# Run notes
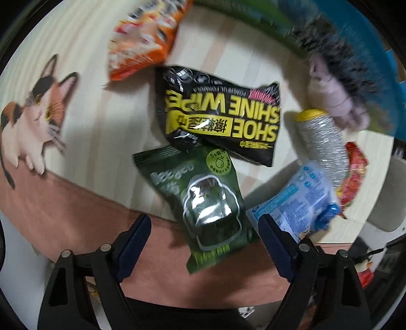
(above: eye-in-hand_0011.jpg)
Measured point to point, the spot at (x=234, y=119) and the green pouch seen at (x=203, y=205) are 0.073 meters apart.
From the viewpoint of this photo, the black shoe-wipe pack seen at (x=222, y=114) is 0.110 meters away.
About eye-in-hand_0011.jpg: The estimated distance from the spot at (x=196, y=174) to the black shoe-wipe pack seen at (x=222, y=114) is 0.052 meters.
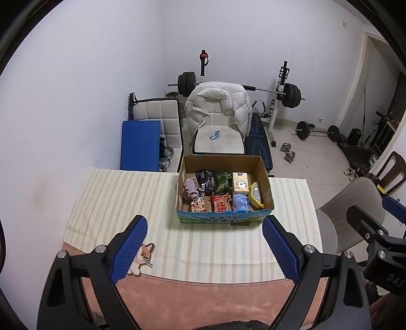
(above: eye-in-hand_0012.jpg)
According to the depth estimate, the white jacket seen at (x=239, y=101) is 1.184 meters from the camera.
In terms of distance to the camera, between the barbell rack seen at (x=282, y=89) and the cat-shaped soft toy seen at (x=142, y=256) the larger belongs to the barbell rack.
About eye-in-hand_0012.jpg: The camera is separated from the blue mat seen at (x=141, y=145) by 0.998 meters.
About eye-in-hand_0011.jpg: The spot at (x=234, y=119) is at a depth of 0.113 meters.
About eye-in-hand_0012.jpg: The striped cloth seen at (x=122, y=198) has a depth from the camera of 0.606 meters.
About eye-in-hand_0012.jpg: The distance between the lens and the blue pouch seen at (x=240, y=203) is 0.544 meters.
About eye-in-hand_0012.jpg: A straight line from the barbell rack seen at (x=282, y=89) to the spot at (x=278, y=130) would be 0.710 meters long.
